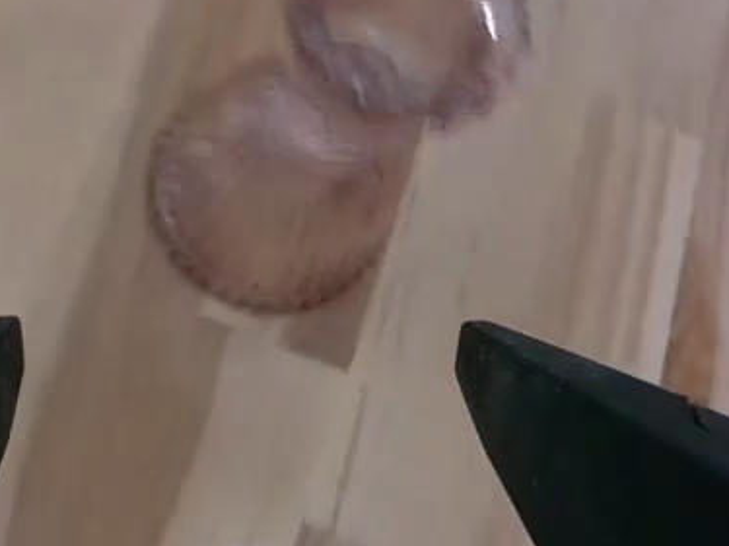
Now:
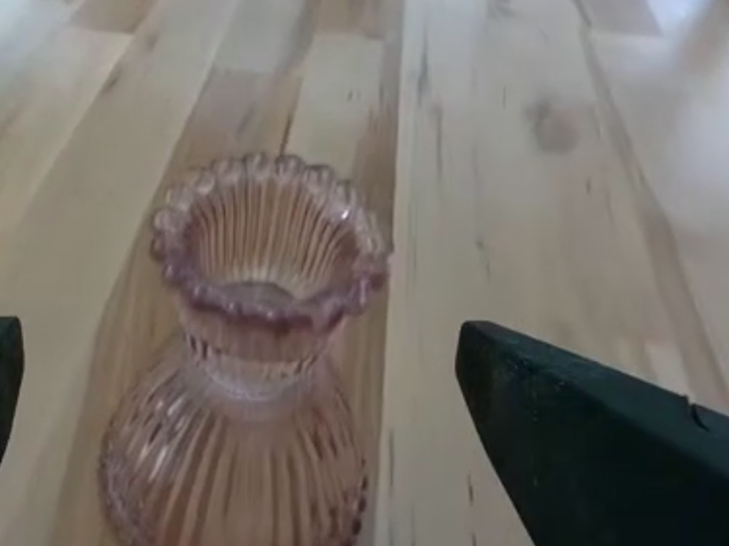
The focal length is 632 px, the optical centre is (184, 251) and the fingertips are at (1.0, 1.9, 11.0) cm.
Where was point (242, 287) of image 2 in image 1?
[352, 48]
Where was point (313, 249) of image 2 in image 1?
[439, 32]
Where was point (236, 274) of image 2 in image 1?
[352, 27]
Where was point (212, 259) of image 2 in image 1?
[337, 5]
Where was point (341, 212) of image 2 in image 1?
[486, 13]
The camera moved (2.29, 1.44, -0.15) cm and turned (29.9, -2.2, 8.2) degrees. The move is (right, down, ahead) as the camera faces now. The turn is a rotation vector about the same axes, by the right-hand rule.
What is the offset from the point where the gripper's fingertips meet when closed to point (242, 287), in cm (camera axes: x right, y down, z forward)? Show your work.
Match in image 1: (352, 48)
Lens distortion: small
Without the rotation = (352, 48) rotated by (-29.9, 2.2, -8.2) degrees = (366, 362)
Shift in x = 366 - 242 = 124 px
Pixels from centre = 366 - 184 = 182 px
Depth = (focal length × move right - pixels from centre × move ahead) / shift = (632 × 2.29 - 182 × (-0.15)) / 124 = (1447.28 - (-27.3)) / 124 = 1474.58 / 124 = 11.9 cm
Right of the camera = (x - centre x) × depth / focal length = (242 - 184) × 11.9 / 632 = 1.1 cm
Down from the camera = (y - centre y) × depth / focal length = (287 - 251) × 11.9 / 632 = 0.7 cm
Offset = (right, down, depth) - fingertips = (1.1, 0.7, 11.9) - (1.0, 1.9, 11.0) = (0.1, -1.2, 0.9) cm
Would the fingertips close on that exact spot? maybe
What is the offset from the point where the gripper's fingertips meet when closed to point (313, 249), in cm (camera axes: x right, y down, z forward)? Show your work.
Match in image 1: (439, 32)
Lens distortion: small
Without the rotation = (439, 32) rotated by (-29.9, 2.2, -8.2) degrees = (444, 335)
Shift in x = 444 - 313 = 131 px
Pixels from centre = 444 - 184 = 260 px
Depth = (focal length × move right - pixels from centre × move ahead) / shift = (632 × 2.29 - 260 × (-0.15)) / 131 = (1447.28 - (-39)) / 131 = 1486.28 / 131 = 11.3 cm
Right of the camera = (x - centre x) × depth / focal length = (313 - 184) × 11.3 / 632 = 2.3 cm
Down from the camera = (y - centre y) × depth / focal length = (249 - 251) × 11.3 / 632 = 0.0 cm
Offset = (right, down, depth) - fingertips = (2.3, 0.0, 11.3) - (1.0, 1.9, 11.0) = (1.3, -1.9, 0.3) cm
Would the fingertips close on that exact spot? maybe
